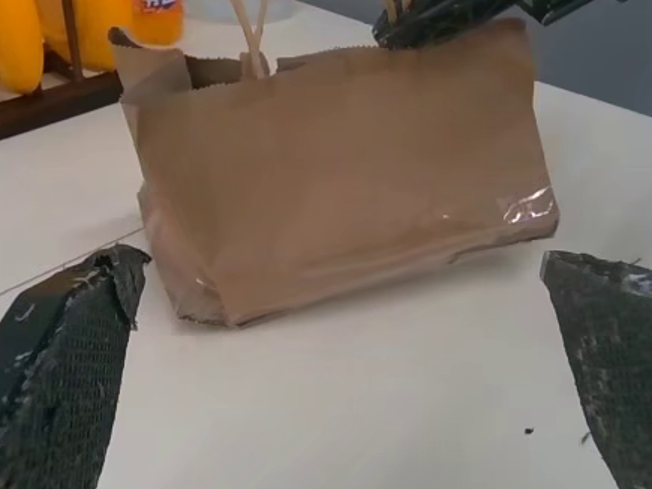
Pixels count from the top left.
Query: Which sits closer to the camera, pixel (120, 225) or pixel (361, 353), in this frame?
Result: pixel (361, 353)
Query: Please compute the straight-line distance between pixel (343, 219) and pixel (120, 225). Report lengths in centimetres. Just the number.
Result: 14.8
Query: Checking: how far is pixel (212, 324) from my camera right now? Report lengths in centimetres. Just the number.
Result: 28.8
Query: Measure pixel (487, 228) to pixel (279, 177), straight line. Report lengths in centimetres. Just the number.
Result: 11.0
